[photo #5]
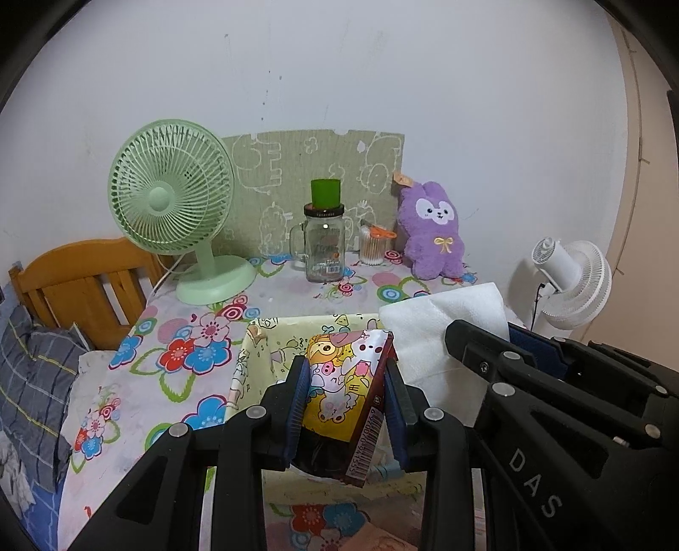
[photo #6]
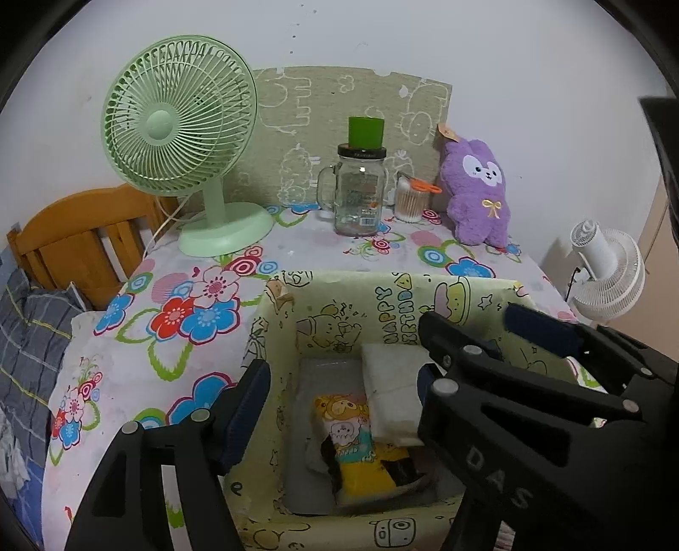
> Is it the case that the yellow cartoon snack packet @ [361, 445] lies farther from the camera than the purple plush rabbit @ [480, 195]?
no
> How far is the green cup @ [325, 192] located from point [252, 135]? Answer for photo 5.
roughly 22.7 centimeters
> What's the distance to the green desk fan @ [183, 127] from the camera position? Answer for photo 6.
roughly 19.9 centimeters
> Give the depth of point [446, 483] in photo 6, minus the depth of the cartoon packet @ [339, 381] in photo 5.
3.4 centimeters
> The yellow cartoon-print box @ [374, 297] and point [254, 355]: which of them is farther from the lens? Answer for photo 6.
the yellow cartoon-print box @ [374, 297]
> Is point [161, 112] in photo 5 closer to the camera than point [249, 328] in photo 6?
no
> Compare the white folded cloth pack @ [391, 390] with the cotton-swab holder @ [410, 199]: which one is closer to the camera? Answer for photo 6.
the white folded cloth pack
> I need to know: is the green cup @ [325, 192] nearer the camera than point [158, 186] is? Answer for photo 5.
no
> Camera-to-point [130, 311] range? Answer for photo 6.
roughly 26.3 centimeters
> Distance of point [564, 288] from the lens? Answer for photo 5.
roughly 55.2 centimeters
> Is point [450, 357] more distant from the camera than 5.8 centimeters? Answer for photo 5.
yes
